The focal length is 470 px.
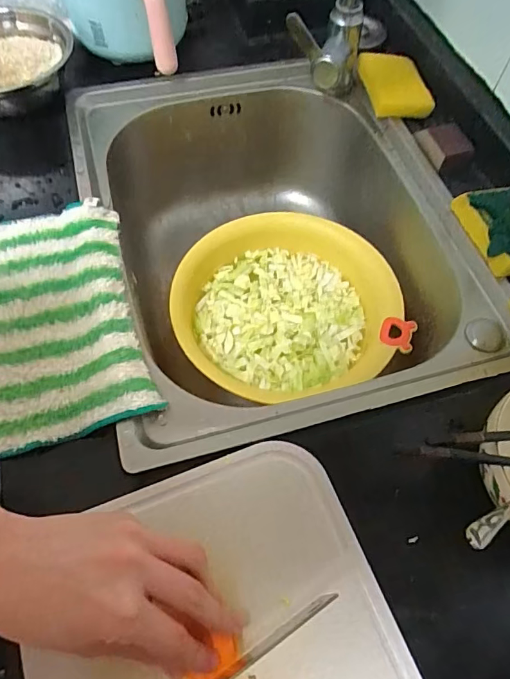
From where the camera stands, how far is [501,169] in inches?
21.18

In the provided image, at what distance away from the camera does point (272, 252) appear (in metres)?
0.675

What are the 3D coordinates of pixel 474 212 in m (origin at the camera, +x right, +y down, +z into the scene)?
(0.228, -0.132, 0.495)

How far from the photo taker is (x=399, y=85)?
598 millimetres

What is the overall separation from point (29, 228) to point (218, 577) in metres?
0.388

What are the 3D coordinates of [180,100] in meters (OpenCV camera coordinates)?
(-0.099, -0.316, 0.628)

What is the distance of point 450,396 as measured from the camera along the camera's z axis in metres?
0.421

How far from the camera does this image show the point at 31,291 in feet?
1.512

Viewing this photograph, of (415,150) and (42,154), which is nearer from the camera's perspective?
(415,150)

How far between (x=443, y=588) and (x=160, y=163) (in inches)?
25.15

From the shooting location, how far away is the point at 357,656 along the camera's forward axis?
12.62 inches

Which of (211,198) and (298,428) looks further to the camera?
(211,198)

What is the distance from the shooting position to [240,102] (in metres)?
0.643

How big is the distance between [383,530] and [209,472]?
5.69 inches

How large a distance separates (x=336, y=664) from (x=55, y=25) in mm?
733

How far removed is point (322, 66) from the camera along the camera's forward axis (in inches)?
22.73

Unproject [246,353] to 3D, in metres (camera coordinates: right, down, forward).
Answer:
(-0.010, 0.017, 0.593)

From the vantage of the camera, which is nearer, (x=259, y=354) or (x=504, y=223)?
(x=504, y=223)

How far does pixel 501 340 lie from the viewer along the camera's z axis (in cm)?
46.4

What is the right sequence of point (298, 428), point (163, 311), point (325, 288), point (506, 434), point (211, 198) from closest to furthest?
point (506, 434), point (298, 428), point (325, 288), point (163, 311), point (211, 198)

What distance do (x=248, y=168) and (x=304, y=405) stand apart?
466 mm

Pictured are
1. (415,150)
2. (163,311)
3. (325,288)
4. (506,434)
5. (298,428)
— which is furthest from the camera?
(163,311)

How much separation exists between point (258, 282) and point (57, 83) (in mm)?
346
